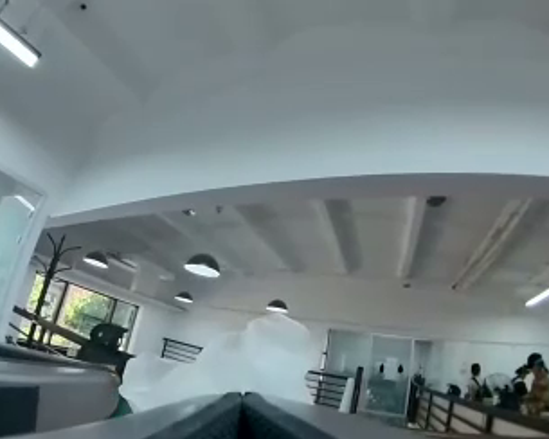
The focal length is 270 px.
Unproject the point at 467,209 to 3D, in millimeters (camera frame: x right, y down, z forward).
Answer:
(2998, -231, 3876)

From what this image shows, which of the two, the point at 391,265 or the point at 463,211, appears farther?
the point at 391,265

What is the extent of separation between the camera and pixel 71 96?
2930 millimetres

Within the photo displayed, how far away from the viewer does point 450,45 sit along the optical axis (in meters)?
1.739

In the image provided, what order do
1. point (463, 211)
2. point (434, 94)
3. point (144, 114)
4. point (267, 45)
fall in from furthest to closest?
point (463, 211)
point (144, 114)
point (267, 45)
point (434, 94)

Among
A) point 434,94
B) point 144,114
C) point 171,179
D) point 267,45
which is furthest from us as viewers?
point 144,114

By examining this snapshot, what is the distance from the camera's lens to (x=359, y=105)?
5.768 ft

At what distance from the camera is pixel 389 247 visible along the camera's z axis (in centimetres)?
551.7

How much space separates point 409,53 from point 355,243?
4.276 m

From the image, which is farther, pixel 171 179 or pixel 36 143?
pixel 36 143

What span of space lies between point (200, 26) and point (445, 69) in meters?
2.133

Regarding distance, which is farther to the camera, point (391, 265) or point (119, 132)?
point (391, 265)

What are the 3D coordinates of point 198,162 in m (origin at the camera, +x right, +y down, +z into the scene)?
(-0.575, -0.449, 2.045)

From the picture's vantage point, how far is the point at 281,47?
7.998ft

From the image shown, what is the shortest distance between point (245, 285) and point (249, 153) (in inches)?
243.34

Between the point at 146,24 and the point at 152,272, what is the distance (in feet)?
17.523

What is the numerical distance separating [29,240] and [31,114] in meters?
1.628

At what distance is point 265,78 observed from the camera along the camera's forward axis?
7.508ft

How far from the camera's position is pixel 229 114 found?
2.216 metres

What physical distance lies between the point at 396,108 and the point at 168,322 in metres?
7.671

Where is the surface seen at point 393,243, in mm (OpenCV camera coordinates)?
(2412, 445, 5339)

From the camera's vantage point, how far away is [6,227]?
249.7cm

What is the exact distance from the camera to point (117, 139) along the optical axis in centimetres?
288.3
